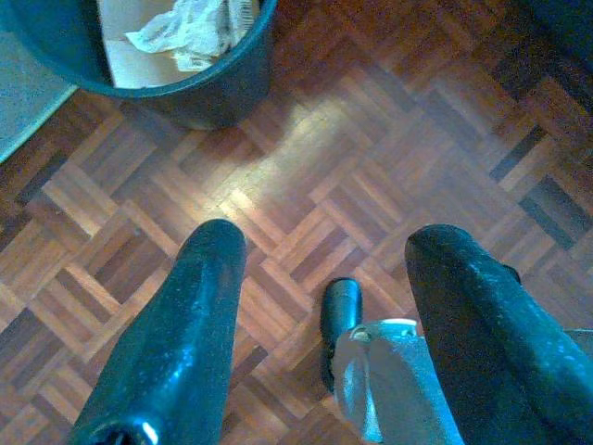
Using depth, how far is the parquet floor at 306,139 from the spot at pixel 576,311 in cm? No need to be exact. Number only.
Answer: 56
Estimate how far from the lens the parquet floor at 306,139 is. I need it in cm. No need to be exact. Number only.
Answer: 66
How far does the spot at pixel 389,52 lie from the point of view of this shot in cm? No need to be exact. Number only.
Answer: 65
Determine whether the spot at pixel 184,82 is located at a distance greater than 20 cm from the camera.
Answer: yes
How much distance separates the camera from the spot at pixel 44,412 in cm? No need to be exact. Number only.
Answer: 65
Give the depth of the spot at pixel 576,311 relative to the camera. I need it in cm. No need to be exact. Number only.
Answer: 65
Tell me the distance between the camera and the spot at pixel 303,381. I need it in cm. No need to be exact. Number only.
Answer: 65
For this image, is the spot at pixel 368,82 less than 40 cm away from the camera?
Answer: no
